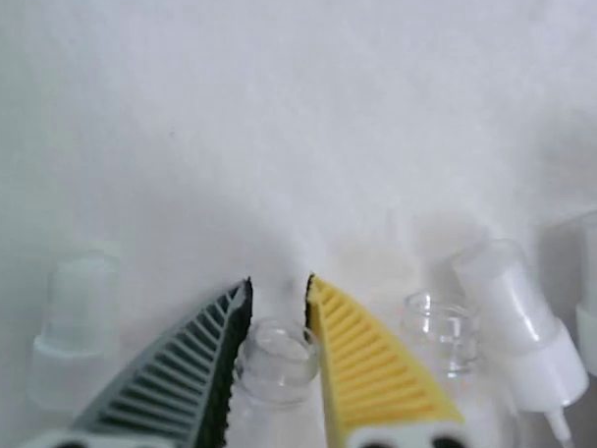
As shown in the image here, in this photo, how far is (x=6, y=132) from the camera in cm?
12.4

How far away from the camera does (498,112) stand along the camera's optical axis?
0.398 feet

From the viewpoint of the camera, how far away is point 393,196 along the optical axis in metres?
0.126

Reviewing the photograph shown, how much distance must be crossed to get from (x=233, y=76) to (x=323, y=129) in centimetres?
2.8

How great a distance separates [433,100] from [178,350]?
0.091 metres

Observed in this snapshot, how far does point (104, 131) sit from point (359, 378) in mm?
94

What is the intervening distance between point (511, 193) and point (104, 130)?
0.115m

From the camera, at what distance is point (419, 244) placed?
129 mm

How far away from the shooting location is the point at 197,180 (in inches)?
4.96

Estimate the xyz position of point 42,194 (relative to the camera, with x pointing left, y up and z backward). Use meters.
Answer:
(0.074, 0.009, -0.127)

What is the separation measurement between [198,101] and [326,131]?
0.036 meters

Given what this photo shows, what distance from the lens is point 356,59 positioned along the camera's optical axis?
0.391 feet

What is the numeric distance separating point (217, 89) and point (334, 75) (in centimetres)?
3.2

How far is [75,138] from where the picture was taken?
4.88 inches

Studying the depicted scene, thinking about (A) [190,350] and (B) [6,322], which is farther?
(B) [6,322]

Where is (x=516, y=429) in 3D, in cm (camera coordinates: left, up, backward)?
(-6.9, -6.5, -14.1)

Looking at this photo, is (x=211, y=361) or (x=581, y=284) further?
(x=581, y=284)

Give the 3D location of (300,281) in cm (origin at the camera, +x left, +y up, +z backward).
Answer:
(-0.1, -1.7, -13.2)

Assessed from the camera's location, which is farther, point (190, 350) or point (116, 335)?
point (116, 335)

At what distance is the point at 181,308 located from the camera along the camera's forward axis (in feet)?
0.440

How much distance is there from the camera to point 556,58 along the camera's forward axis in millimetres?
118
